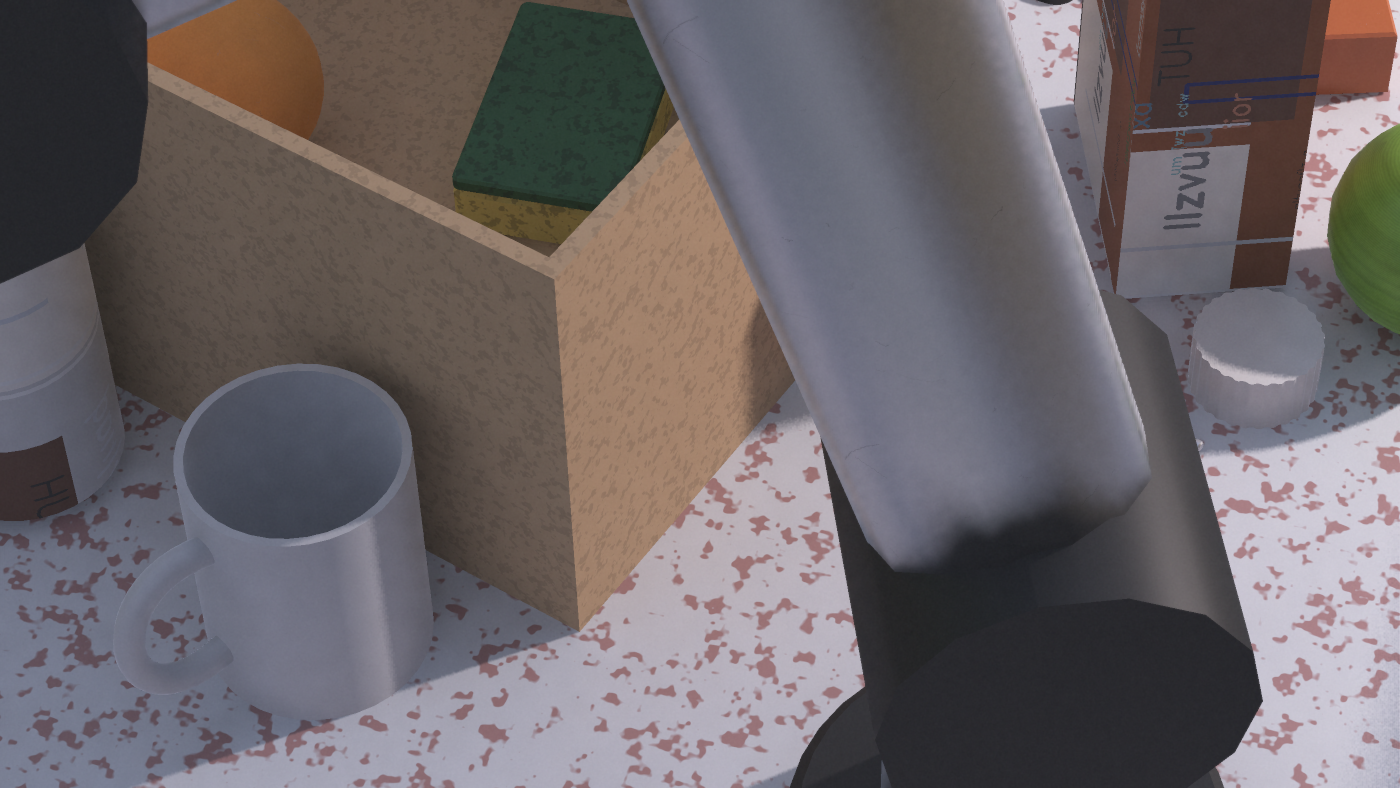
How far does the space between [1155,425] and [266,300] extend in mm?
324

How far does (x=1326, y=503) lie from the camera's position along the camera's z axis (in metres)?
1.189

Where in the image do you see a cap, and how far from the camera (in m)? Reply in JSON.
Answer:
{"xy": [1256, 358], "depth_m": 1.202}

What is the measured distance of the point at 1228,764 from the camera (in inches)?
44.10

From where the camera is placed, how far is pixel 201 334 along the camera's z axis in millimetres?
1174

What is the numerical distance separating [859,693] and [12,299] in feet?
0.960

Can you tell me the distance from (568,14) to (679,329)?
22.5cm

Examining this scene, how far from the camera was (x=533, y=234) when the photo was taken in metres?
1.267

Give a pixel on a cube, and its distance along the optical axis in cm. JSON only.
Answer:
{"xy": [1357, 48], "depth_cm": 129.8}

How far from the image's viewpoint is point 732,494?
1196mm

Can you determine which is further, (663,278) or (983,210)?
(663,278)

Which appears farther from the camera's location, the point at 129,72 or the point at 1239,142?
the point at 1239,142

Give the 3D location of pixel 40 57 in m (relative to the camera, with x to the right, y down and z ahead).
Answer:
(-0.131, -0.067, 0.702)

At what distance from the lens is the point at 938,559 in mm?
908

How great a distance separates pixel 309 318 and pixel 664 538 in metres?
0.146

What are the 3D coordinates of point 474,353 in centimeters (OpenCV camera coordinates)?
(-6.9, -1.2, 108.3)

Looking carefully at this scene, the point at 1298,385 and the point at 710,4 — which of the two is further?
the point at 1298,385

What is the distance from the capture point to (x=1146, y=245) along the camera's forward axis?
48.44 inches

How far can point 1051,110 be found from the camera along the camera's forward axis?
1.314 m
